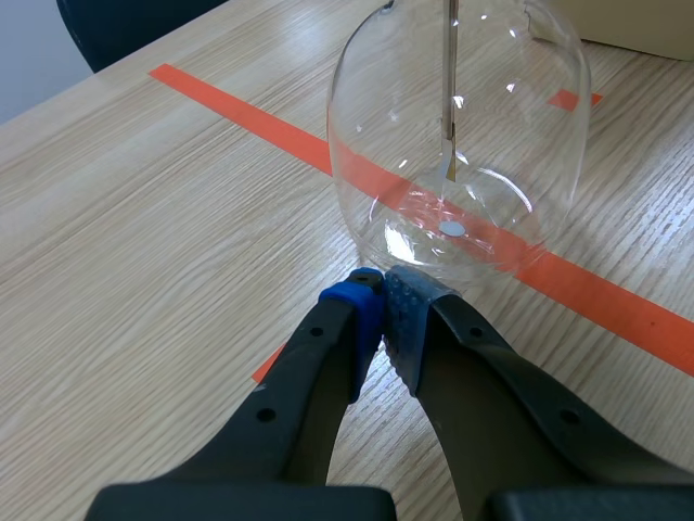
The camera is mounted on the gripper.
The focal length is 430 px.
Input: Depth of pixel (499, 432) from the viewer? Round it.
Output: The camera is 8 cm from pixel (499, 432).
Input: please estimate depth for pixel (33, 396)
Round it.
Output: That's 19 cm.
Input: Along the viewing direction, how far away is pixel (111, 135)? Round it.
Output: 32 cm or so.
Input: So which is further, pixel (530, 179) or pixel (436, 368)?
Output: It would be pixel (530, 179).
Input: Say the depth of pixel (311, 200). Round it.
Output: It's about 23 cm away.
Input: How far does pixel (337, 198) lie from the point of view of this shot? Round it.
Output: It's about 23 cm away.
